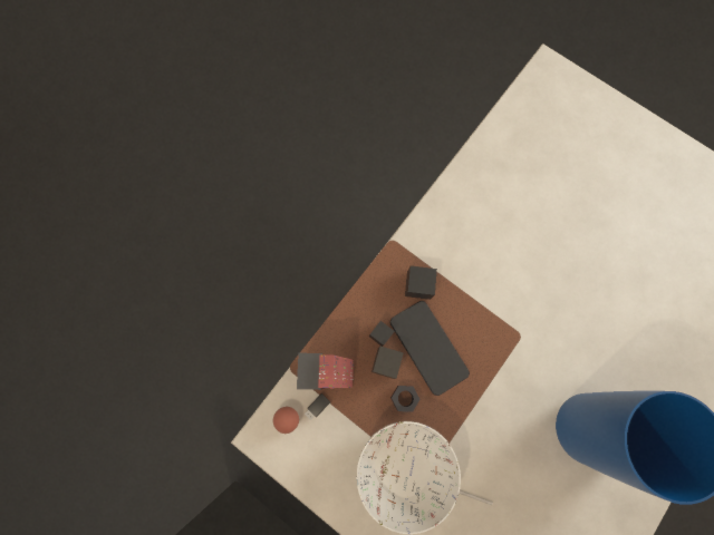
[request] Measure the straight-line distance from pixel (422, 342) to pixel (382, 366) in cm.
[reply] 9.3
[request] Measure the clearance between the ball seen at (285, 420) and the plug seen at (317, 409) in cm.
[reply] 1.1
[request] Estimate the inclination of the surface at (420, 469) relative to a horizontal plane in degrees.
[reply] 0
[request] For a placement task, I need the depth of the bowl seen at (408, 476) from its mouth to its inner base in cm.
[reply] 7.0
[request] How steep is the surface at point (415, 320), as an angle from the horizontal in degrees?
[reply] 0
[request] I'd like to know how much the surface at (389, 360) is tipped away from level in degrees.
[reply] 0
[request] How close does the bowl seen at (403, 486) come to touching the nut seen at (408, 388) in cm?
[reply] 2.2
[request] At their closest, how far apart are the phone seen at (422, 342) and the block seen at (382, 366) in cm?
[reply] 1.3
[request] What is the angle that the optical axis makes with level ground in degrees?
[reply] 76
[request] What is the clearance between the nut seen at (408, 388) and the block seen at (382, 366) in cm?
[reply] 1.3
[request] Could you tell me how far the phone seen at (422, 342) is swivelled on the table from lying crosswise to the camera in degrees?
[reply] 59
